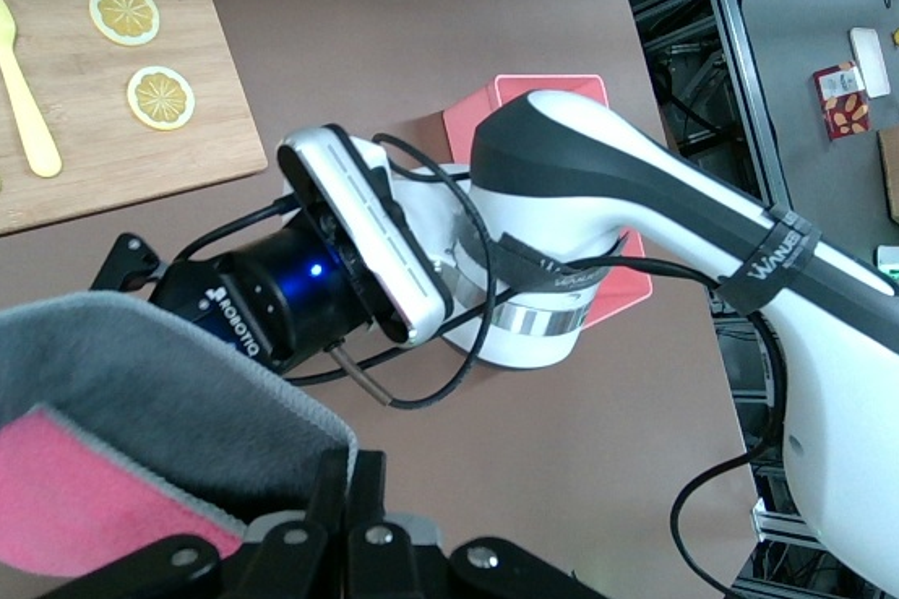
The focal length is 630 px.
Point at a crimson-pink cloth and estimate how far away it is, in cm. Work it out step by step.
Pixel: (55, 507)
Edges: (48, 574), (115, 454)
Span in the image = √((115 − 48)² + (574 − 454)²) = 137 px
Real span ≈ 4.0 cm
Depth = focal length × real span ÷ span in the image = 630 × 4.0 ÷ 137 = 18.4 cm
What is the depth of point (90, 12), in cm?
55.7
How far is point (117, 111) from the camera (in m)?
0.56
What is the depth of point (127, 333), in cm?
17.2
